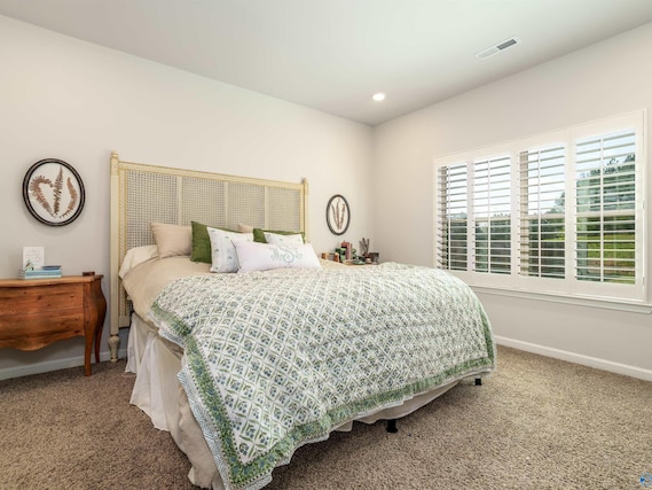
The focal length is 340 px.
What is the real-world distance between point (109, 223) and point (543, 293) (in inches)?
157

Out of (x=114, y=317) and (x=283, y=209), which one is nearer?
(x=114, y=317)

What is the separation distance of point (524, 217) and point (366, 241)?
199cm

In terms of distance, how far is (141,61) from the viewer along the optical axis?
10.1 ft

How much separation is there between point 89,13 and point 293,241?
7.60 ft

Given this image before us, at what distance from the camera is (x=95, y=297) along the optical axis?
2612mm

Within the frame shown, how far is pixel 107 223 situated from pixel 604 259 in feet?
13.8

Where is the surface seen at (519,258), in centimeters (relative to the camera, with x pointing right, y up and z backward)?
(190, -13, -337)

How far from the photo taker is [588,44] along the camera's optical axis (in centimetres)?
291

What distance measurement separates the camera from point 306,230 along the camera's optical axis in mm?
4168

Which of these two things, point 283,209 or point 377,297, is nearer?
point 377,297

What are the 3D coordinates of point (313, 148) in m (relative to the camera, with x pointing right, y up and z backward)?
(-0.16, 1.23, -4.31)

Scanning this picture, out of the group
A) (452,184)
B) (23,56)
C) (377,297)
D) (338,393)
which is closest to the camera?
(338,393)

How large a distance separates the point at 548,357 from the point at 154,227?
12.3 feet

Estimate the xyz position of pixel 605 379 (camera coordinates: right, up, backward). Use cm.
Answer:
(212, -102, -262)

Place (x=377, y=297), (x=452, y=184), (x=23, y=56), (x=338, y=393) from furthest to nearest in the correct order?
1. (x=452, y=184)
2. (x=23, y=56)
3. (x=377, y=297)
4. (x=338, y=393)

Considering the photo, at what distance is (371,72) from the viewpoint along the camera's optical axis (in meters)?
3.36

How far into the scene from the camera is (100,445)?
166cm

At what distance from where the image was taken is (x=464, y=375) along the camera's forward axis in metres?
2.19

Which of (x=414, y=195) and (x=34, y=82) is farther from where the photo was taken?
(x=414, y=195)

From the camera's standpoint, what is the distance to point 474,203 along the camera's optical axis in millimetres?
3709

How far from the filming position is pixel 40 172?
2.61 metres

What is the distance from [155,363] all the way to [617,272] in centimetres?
346
